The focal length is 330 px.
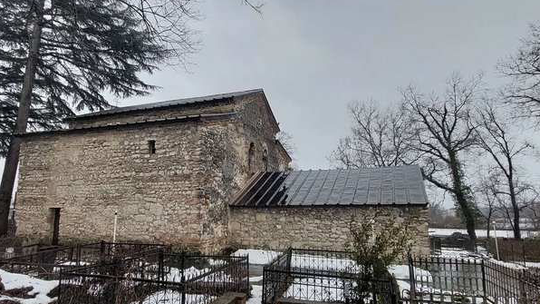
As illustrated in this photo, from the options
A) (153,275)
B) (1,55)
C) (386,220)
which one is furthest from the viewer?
(1,55)

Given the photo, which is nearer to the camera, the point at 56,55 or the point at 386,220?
the point at 386,220

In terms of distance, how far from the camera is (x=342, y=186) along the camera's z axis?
47.3 ft

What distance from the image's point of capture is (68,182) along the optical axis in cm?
1421

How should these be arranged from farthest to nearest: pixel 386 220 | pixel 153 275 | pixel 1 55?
pixel 1 55
pixel 386 220
pixel 153 275

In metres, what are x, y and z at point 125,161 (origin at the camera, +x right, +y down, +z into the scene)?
(-6.16, 0.43, 13.49)

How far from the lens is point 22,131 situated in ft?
54.6

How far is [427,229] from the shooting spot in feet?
38.5

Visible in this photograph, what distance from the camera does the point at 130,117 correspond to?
16490 millimetres

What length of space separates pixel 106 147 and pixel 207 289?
392 inches

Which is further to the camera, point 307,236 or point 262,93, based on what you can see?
point 262,93

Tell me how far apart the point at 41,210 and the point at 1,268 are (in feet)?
24.4

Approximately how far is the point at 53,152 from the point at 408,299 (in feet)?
51.9

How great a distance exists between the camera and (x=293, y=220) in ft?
43.3

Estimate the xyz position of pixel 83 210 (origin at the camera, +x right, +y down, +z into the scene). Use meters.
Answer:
(-8.18, 2.55, 13.74)

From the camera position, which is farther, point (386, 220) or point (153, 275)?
point (386, 220)

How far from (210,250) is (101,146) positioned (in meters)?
6.74

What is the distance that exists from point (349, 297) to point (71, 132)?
1401cm

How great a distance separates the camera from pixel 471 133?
26567 millimetres

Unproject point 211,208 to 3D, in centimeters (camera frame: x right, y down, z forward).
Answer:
(-230, 220, 1254)

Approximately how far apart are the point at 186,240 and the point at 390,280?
27.8 ft

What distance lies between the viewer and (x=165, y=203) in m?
12.6

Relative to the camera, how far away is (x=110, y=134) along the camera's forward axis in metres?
13.9
